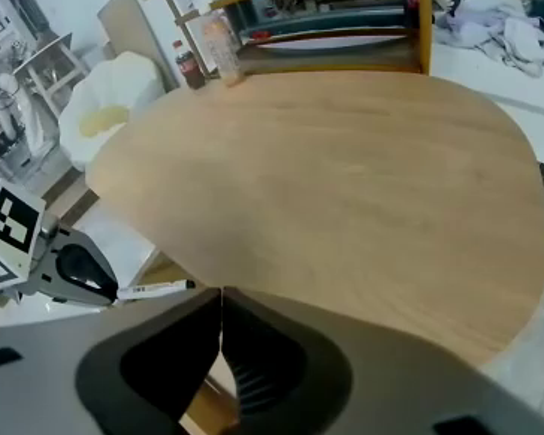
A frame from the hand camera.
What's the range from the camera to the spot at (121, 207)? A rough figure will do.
37cm.
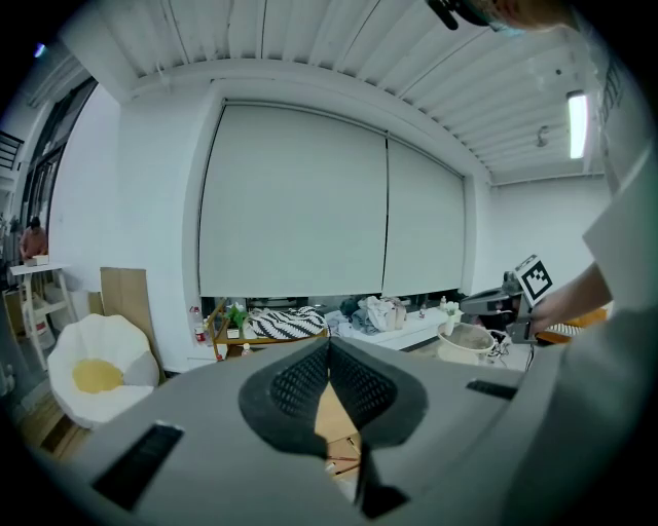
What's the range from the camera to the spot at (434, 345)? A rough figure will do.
175cm.
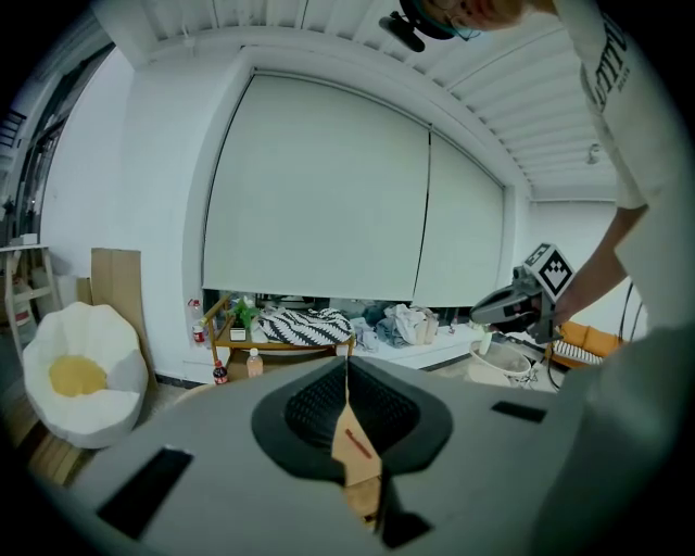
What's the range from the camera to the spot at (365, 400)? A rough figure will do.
8cm.
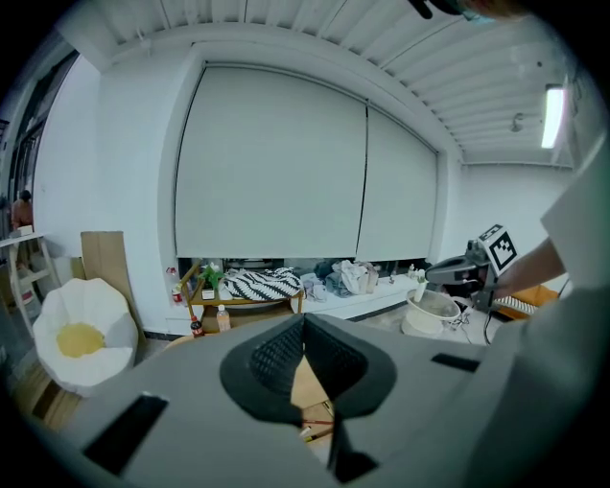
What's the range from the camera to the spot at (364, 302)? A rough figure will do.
153cm.
